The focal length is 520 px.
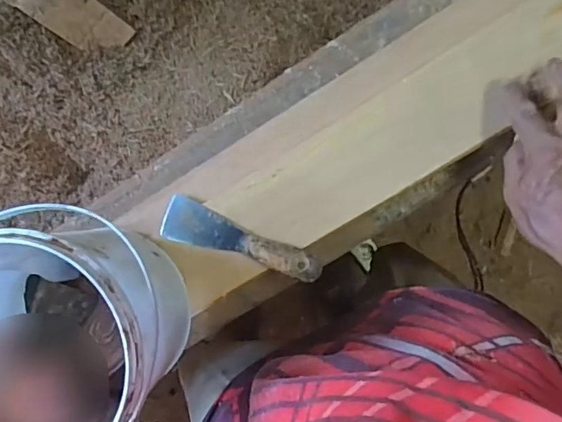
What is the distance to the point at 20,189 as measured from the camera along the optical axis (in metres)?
1.135

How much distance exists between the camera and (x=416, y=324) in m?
0.484

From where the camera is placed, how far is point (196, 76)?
904mm

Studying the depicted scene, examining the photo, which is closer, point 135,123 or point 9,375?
point 9,375

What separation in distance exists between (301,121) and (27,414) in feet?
1.172

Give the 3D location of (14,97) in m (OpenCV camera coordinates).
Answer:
(-0.519, -0.220, 0.974)

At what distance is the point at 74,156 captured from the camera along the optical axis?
1081 millimetres

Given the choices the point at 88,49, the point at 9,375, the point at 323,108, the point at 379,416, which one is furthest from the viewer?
the point at 88,49

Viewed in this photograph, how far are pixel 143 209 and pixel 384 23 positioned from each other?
1.068 feet

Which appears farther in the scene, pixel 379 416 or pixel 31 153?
pixel 31 153

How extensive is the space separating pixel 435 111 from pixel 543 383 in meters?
0.259

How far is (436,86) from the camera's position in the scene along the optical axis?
1.687 ft

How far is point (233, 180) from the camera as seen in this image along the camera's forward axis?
52.7 cm

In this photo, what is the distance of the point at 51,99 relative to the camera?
964mm

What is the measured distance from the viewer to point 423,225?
1.246 m

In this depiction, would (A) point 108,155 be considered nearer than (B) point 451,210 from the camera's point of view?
Yes

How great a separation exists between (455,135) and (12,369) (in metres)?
0.445

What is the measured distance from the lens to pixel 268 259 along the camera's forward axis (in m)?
0.499

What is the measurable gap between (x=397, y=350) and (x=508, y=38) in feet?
1.030

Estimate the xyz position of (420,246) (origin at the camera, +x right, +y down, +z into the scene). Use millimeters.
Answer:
(327, 85, 1251)

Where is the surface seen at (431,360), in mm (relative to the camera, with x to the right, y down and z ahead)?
(112, 112, 392)

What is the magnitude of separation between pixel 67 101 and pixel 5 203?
388 mm

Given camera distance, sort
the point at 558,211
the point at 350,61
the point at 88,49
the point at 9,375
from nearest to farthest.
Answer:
the point at 9,375, the point at 558,211, the point at 350,61, the point at 88,49
